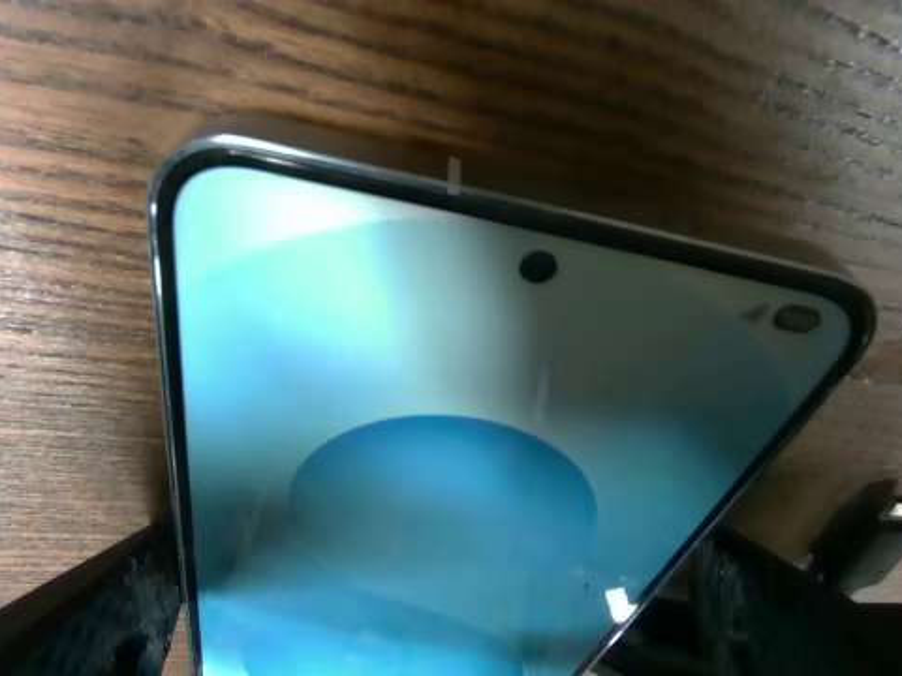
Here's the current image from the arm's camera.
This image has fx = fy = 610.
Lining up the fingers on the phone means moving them 7 mm to the right and 36 mm up.
